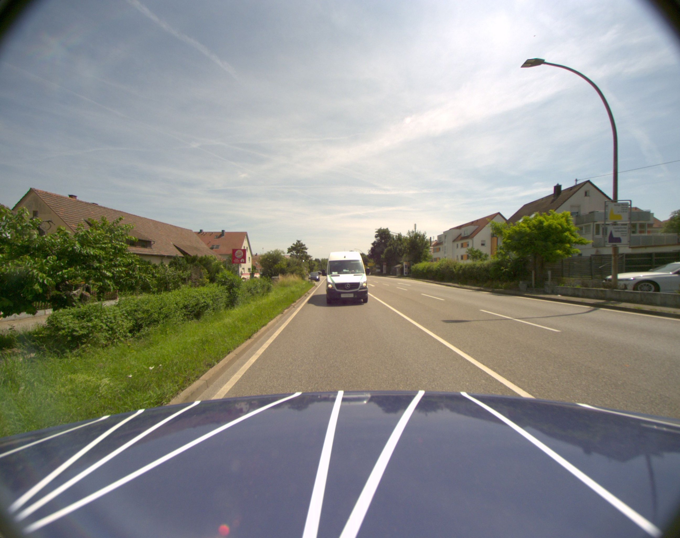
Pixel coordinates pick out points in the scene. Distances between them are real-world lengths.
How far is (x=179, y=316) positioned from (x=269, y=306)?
301 centimetres

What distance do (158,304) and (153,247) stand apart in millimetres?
31908

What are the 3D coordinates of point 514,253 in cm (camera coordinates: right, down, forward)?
(1157, -119, 1600)

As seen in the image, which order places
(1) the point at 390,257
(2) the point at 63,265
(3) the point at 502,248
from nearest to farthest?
(2) the point at 63,265
(3) the point at 502,248
(1) the point at 390,257

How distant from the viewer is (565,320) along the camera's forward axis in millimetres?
7166

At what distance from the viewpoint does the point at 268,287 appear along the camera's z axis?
18.4 m

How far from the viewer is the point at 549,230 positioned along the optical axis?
41.8 ft

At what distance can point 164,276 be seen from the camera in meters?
10.3

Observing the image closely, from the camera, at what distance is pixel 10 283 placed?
16.8ft

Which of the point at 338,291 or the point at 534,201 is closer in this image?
the point at 338,291

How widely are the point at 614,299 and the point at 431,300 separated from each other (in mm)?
6666

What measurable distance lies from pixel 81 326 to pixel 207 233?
6276cm

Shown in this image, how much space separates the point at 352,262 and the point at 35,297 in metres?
10.4

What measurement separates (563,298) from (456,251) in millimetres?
50560

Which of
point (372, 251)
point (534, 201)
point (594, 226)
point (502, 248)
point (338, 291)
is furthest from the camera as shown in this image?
point (372, 251)

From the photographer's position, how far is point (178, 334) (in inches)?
261

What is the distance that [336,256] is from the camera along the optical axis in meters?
12.4

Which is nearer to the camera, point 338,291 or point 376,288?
point 338,291

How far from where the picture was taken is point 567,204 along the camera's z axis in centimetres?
2929

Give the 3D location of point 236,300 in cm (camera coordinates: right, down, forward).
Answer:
(-528, 143, 1199)

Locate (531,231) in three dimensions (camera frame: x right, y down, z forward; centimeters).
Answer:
(1089, -231, 1364)

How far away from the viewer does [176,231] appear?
138ft

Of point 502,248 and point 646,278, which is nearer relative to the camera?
point 646,278
